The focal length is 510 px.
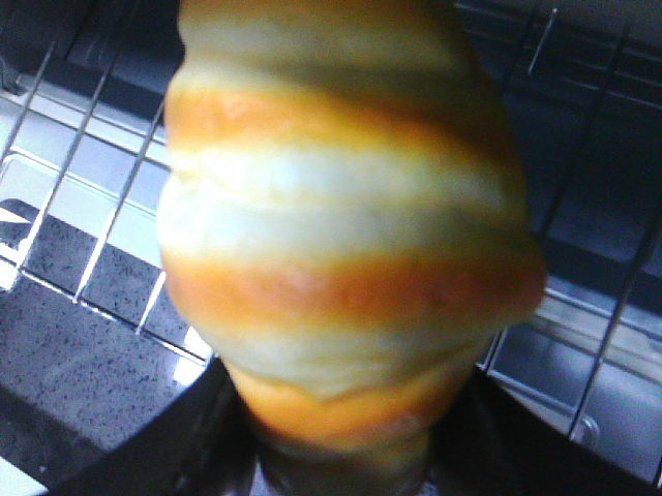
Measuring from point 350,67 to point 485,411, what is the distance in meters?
0.054

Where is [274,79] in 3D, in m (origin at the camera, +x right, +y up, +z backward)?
(-0.007, 0.021, -0.067)

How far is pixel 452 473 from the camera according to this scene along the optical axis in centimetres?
6.4

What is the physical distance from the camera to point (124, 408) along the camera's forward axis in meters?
0.218

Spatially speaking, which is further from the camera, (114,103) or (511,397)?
(114,103)

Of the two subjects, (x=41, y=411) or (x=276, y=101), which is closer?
(x=276, y=101)

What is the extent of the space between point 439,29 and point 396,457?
0.064 m

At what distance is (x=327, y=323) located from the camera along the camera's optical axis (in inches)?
2.53

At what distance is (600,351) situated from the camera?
156mm

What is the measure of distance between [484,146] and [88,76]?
0.626 feet

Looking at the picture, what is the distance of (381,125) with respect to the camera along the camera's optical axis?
6.6 centimetres

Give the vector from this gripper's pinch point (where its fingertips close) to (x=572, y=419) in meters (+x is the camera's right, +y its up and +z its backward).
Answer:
(0.071, -0.023, -0.038)

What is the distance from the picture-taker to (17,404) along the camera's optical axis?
22.5 centimetres

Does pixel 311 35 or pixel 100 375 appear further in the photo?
pixel 100 375

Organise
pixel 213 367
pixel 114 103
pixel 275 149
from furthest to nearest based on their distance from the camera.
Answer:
pixel 114 103 > pixel 213 367 > pixel 275 149

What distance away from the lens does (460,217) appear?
6.8 cm

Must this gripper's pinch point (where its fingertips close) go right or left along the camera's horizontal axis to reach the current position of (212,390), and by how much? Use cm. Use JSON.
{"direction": "left", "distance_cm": 2.2}

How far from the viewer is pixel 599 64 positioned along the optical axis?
18.0cm

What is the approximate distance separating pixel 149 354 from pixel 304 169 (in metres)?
0.183

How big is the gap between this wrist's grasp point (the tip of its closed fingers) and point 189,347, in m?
0.119

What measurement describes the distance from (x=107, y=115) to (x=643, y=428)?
21.5 centimetres

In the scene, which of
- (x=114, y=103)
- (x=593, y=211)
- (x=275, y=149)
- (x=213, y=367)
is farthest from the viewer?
(x=114, y=103)

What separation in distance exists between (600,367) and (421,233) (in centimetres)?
12.1

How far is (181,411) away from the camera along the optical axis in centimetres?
7.8

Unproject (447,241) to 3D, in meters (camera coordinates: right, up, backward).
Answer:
(0.016, -0.001, -0.067)

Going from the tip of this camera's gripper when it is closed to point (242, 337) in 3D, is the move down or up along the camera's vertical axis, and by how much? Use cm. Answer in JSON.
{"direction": "up", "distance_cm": 1.8}

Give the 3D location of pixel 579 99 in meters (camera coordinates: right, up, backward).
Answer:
(0.088, 0.048, -0.180)
